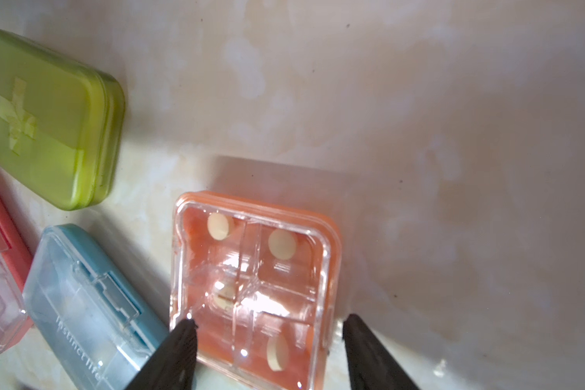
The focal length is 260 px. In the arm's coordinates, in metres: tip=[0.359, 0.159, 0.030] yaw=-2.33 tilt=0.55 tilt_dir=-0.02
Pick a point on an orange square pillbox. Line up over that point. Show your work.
Orange square pillbox: pixel (252, 282)
Going straight down, the gripper lands at: (276, 331)
Gap right in the picture: about -0.011 m
Gap up in the picture: about 0.014 m
Picture right, in the arm's axes = (cos(yaw), sin(yaw)) = (cos(-2.33), sin(-2.33)) = (-0.688, -0.725)
Picture up, in the arm's axes = (-sin(yaw), cos(yaw)) = (0.725, -0.688)
Move = gap right * picture right + gap up * picture up = -0.011 * (-0.688, -0.725) + 0.014 * (0.725, -0.688) = (0.018, -0.002) m
Goal = tip + move = (0.359, 0.159) + (0.018, -0.002) = (0.377, 0.157) m
Length of the move = sqrt(0.018^2 + (-0.002)^2) = 0.018 m
Lined up already (within 0.02 m)? 0.018 < 0.02, so yes
